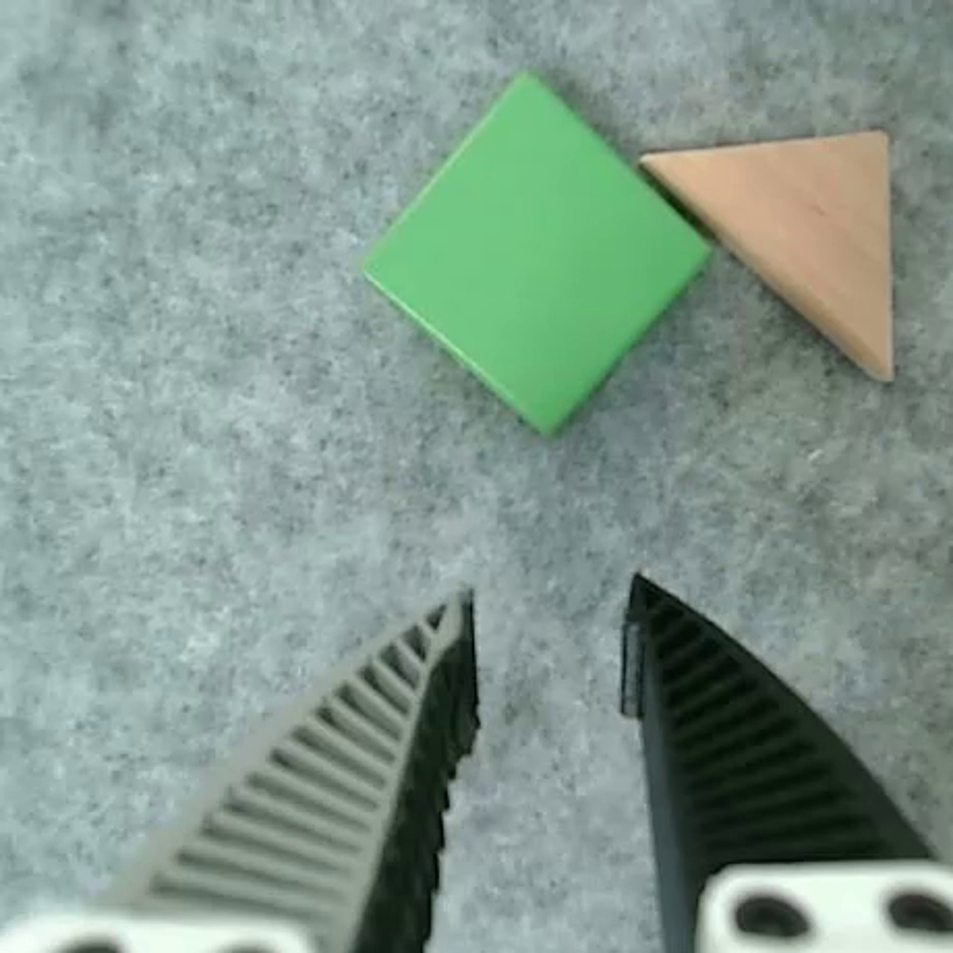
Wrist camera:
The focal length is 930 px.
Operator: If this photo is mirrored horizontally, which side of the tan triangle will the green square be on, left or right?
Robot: right
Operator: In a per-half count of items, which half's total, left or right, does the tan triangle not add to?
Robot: left
